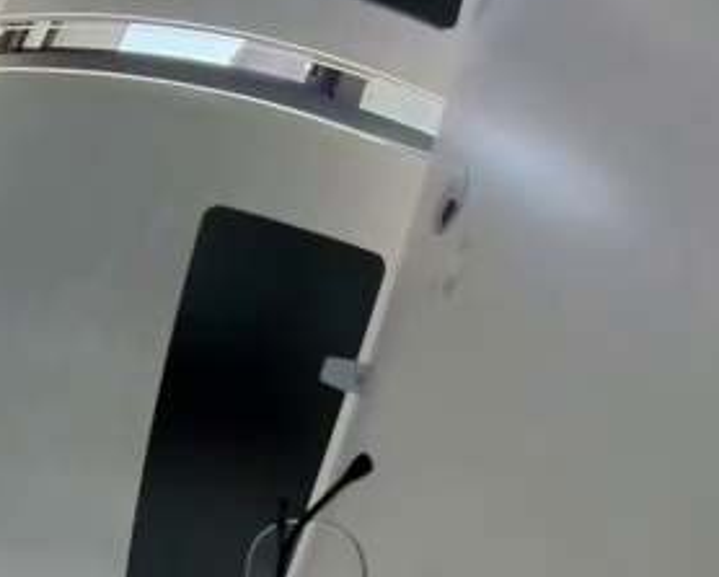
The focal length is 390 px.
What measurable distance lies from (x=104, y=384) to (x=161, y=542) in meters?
0.324

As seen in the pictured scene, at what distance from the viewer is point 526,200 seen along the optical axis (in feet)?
1.012

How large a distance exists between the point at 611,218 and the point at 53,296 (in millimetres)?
797

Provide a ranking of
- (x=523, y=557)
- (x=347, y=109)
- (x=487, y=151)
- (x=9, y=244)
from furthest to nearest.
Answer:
1. (x=347, y=109)
2. (x=9, y=244)
3. (x=487, y=151)
4. (x=523, y=557)

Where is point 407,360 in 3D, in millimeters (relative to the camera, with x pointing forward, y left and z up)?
(409, -51, -74)

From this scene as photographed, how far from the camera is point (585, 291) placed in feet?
0.703

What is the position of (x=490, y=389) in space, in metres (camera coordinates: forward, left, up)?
(0.260, -0.090, -0.065)

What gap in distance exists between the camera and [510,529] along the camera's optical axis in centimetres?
18.1

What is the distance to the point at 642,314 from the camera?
0.562 ft

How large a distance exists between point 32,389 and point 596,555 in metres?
0.847

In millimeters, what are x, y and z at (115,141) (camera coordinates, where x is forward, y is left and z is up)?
(657, 433, 302)

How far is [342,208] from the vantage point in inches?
28.91

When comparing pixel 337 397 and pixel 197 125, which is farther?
pixel 197 125

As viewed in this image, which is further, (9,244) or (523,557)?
(9,244)

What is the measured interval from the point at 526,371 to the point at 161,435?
0.442 meters

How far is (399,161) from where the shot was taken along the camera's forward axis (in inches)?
30.32

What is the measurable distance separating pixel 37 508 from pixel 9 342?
0.352 metres

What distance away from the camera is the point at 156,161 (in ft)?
2.199

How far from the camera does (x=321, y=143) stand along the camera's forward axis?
740 millimetres

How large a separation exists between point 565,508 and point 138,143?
80.5 centimetres

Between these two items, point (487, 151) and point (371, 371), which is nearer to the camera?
point (487, 151)

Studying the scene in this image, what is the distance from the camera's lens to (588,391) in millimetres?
182

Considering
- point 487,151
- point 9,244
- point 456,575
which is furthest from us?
point 9,244
